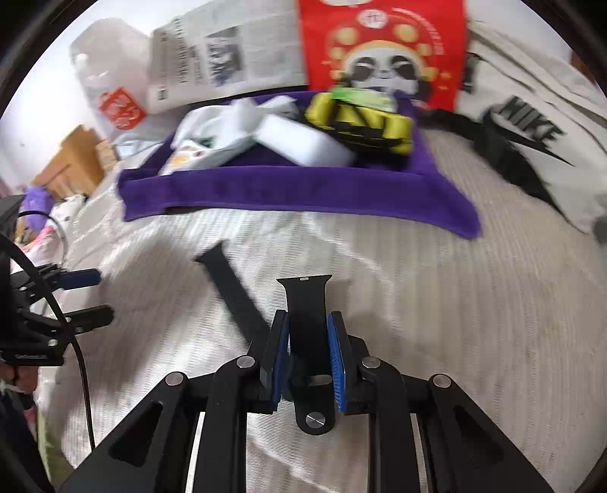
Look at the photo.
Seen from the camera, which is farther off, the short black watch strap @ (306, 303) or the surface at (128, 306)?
surface at (128, 306)

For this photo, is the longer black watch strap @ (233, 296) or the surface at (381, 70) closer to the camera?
longer black watch strap @ (233, 296)

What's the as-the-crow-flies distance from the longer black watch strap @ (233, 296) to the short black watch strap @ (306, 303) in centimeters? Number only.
5.8

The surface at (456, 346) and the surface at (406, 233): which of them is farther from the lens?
surface at (406, 233)

